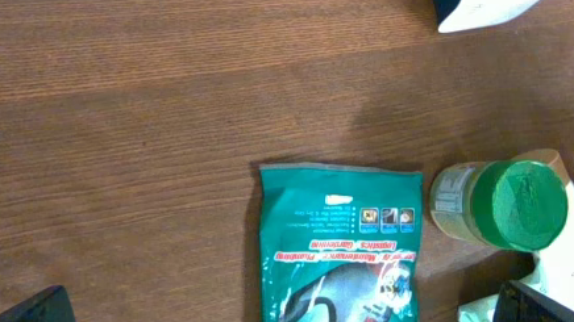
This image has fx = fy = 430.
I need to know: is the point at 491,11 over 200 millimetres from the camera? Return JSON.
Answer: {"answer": true}
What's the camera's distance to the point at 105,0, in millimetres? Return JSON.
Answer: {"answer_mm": 327}
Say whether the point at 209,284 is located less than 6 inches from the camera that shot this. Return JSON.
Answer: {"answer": false}
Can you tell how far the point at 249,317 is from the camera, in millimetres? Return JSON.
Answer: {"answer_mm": 339}
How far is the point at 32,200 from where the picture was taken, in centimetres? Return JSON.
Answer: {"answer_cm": 30.9}
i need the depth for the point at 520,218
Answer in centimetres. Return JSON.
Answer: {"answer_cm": 30.2}
